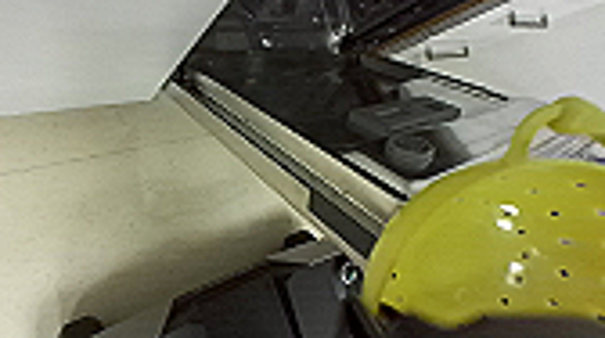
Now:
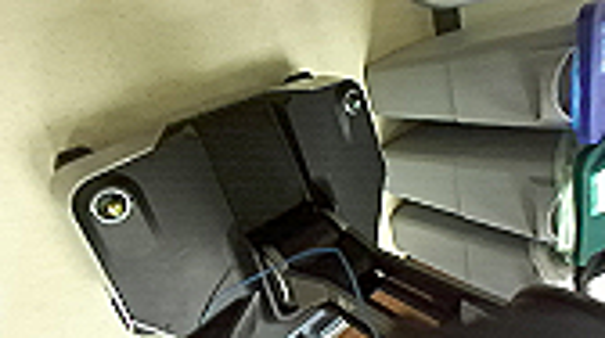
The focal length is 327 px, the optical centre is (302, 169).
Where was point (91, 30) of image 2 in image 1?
[120, 201]
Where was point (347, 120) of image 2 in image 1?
[344, 291]
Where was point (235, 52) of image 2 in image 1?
[244, 211]
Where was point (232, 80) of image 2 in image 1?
[238, 238]
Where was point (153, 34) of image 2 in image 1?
[173, 201]
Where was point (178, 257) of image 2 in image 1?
out of view
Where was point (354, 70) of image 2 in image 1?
hidden
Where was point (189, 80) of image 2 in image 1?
[199, 240]
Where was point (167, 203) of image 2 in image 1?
out of view
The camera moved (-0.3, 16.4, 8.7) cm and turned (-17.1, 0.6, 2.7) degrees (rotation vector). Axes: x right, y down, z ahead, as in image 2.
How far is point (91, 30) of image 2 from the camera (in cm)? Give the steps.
Match in image 1: (120, 201)
Lens distortion: small
Without the rotation = (120, 201) rotated by (17.1, -0.6, -2.7) degrees = (113, 111)
Disparity in y = 111 - 30 = 81 px
Pixels from centre = 111 - 169 = -58 px
Depth = (focal length * move down - pixels from centre * move ahead) / disparity = (327 * 16.4 - (-58) * 8.7) / 81 = (5362.8 - (-504.6)) / 81 = 5867.4 / 81 = 72.4 cm
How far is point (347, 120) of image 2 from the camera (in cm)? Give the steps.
Match in image 1: (344, 291)
Lens distortion: small
Without the rotation = (344, 291) rotated by (17.1, -0.6, -2.7) degrees = (341, 186)
Disparity in y = 186 - 120 = 66 px
Pixels from centre = 186 - 169 = 17 px
Depth = (focal length * move down - pixels from centre * move ahead) / disparity = (327 * 16.4 - 17 * 8.7) / 66 = (5362.8 - 147.9) / 66 = 5214.9 / 66 = 79.0 cm
